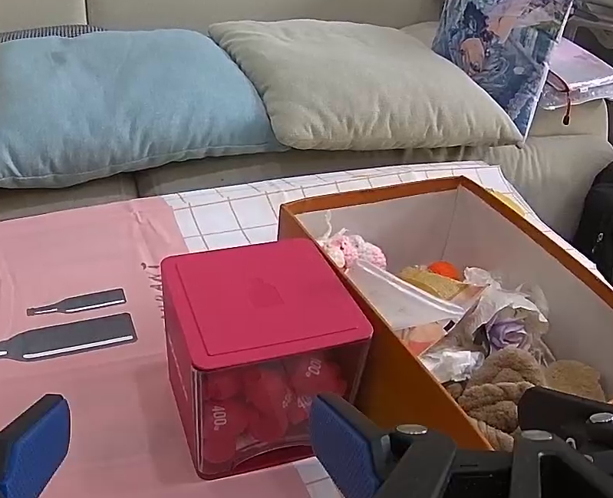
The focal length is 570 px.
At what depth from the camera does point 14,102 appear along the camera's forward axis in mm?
701

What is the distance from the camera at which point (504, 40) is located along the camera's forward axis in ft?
3.327

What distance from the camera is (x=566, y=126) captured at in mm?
1078

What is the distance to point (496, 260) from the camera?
551 millimetres

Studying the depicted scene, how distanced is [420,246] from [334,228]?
12.0 centimetres

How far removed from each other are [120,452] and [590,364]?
39.7 centimetres

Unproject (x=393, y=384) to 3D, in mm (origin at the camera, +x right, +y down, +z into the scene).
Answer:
(59, 88, 368)

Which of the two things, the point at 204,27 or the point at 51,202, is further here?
the point at 204,27

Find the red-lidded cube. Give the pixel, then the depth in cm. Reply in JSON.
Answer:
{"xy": [255, 301], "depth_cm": 37.2}

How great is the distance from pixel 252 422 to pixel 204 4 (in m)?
1.201

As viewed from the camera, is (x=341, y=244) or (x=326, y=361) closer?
(x=326, y=361)

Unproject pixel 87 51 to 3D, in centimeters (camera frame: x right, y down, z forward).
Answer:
(-33.7, -32.2, 82.7)

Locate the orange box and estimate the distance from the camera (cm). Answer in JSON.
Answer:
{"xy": [595, 293], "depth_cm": 44.3}

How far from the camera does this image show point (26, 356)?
45.6cm

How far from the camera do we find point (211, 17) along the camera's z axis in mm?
1321

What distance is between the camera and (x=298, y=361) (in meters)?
0.357

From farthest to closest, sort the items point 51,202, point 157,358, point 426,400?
point 51,202, point 157,358, point 426,400

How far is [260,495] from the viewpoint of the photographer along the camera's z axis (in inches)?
14.82

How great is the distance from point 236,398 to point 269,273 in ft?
0.301
